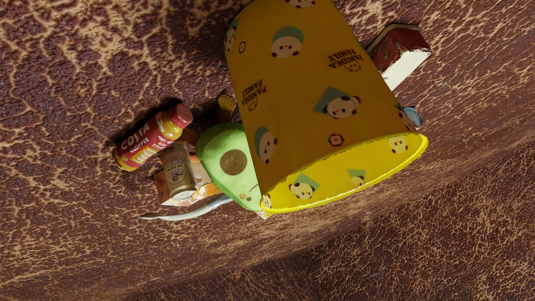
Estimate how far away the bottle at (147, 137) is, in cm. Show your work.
Edges: (116, 165), (190, 109)
Real size ≈ 16.7 cm
Apparent size = √((190 − 116)² + (165 − 109)²) = 93 px
Focal length ≈ 380 px
Distance from the camera = focal length × real size ÷ apparent size = 380 × 16.7 ÷ 93 = 68.2 cm
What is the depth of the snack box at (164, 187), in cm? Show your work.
Edges: (157, 192), (211, 180)
Real size ≈ 13.2 cm
Apparent size = √((211 − 157)² + (192 − 180)²) = 55 px
Distance from the camera = focal length × real size ÷ apparent size = 380 × 13.2 ÷ 55 = 91.2 cm
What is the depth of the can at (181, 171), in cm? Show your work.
Edges: (172, 143), (186, 199)
Real size ≈ 12.0 cm
Apparent size = √((186 − 172)² + (199 − 143)²) = 58 px
Distance from the camera = focal length × real size ÷ apparent size = 380 × 12.0 ÷ 58 = 78.6 cm
